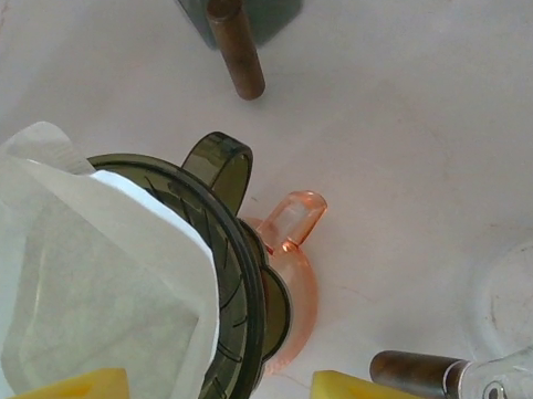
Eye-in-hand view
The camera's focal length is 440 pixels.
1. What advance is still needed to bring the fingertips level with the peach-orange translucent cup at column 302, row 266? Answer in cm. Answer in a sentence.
The forward offset of the peach-orange translucent cup at column 302, row 266 from the gripper's fingertips along the gripper's axis is 16.5 cm.
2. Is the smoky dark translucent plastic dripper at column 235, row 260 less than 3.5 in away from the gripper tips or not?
Yes.
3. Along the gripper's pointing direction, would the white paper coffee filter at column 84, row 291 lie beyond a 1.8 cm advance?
Yes.
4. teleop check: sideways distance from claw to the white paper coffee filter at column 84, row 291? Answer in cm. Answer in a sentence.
With respect to the gripper tips, the lateral displacement of the white paper coffee filter at column 84, row 291 is 4.2 cm left.
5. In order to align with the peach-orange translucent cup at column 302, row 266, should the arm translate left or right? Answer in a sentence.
To grasp the peach-orange translucent cup at column 302, row 266, the jaws have to slide right.
